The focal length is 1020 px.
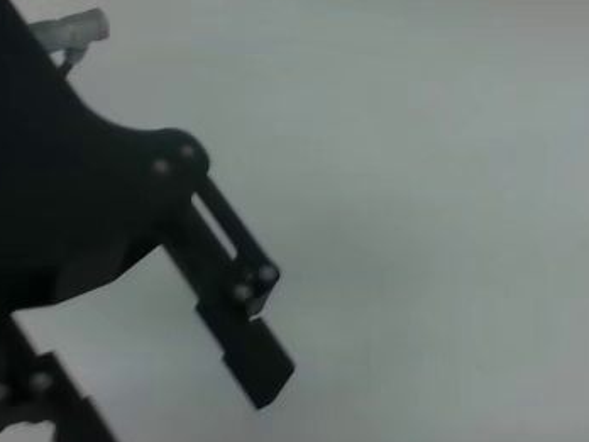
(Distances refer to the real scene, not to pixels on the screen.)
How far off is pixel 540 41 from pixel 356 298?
0.210 metres

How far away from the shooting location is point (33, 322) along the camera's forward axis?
432mm

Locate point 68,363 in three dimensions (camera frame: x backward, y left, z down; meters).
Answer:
(-0.413, 0.091, 0.057)

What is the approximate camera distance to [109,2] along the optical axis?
2.071 ft

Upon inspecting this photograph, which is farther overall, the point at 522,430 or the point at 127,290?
the point at 127,290

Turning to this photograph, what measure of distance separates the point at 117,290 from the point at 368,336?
112mm

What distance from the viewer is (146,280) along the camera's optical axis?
0.444 metres

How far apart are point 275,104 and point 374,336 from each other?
171 millimetres

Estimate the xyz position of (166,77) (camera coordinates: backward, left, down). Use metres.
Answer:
(-0.563, 0.069, -0.078)

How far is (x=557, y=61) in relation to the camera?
21.13 inches

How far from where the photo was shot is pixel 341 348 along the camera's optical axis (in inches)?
15.88

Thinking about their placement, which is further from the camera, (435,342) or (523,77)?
(523,77)

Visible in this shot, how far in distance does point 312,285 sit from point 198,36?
0.712ft

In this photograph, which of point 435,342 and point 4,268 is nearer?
point 4,268

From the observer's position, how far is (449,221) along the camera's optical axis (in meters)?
0.453

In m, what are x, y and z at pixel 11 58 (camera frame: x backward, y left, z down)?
(-0.235, 0.064, -0.036)

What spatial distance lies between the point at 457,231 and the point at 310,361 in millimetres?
95

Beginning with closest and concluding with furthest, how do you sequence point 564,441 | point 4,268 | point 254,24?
1. point 4,268
2. point 564,441
3. point 254,24

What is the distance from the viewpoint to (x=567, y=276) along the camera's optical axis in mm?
420

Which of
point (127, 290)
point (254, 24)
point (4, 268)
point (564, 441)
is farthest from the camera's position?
point (254, 24)

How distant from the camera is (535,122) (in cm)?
50.0

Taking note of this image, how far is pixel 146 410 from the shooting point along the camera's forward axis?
0.390 metres

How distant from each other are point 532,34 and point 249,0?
16.8cm
